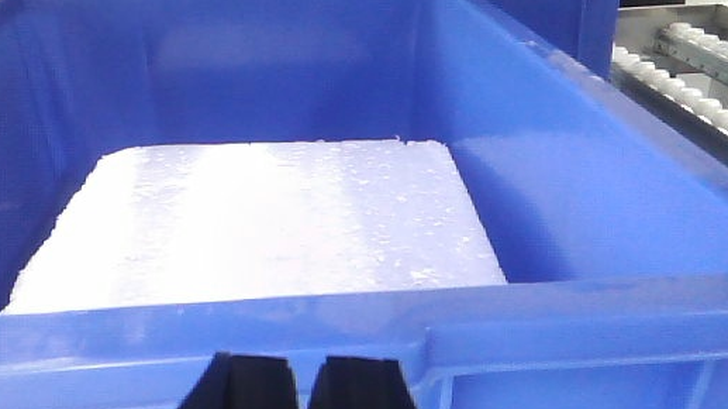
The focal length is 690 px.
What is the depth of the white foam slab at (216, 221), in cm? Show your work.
Actual size ≈ 24.5 cm
Endpoints: (52, 232), (472, 206)
Apparent size = √((472 − 52)² + (232 − 206)²) = 421 px
Distance from the camera = focal length × actual size / apparent size = 690 × 24.5 / 421 = 40.2 cm
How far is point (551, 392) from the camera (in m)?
0.189
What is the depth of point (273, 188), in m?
0.442
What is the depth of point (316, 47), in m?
0.581
